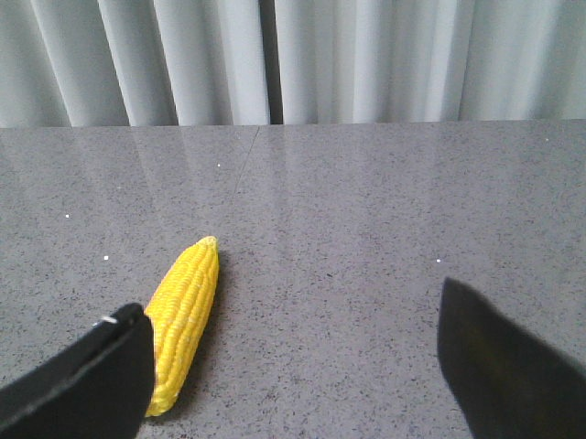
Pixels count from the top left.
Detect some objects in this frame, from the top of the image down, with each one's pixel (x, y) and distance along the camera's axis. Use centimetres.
- white curtain: [63, 62]; 72.0 cm
- yellow corn cob: [179, 307]; 33.9 cm

